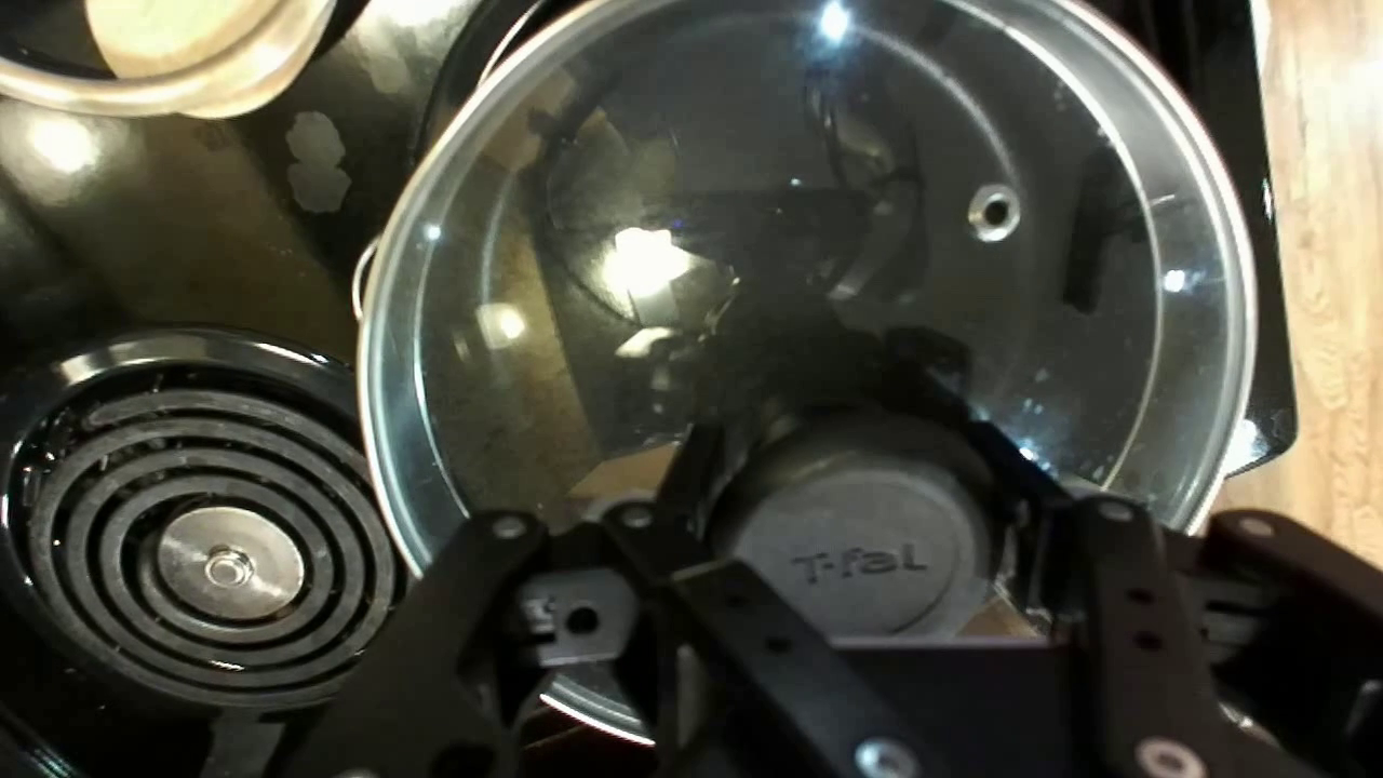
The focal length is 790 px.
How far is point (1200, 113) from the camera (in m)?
0.265
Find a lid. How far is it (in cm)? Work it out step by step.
Location: (732, 190)
Edge pixels: (370, 294), (1246, 245)
Size in the image = √((1246 - 370)² + (294 - 245)²) = 877 px
True size ≈ 18.2 cm
Depth = focal length · true size / size in the image = 790 · 18.2 / 877 = 16.4 cm
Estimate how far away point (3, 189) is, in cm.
25.5
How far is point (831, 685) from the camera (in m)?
0.078
